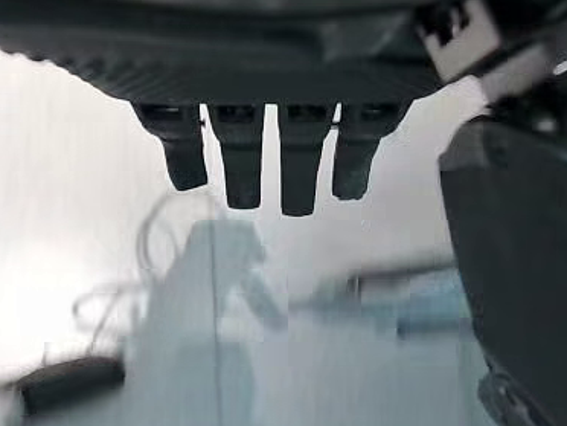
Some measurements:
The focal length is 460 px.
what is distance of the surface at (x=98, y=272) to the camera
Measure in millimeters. 535
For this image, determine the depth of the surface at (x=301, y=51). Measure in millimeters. 64
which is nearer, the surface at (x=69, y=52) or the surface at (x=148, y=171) surface at (x=69, y=52)
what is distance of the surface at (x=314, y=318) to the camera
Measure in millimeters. 606
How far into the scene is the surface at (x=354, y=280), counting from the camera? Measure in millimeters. 636
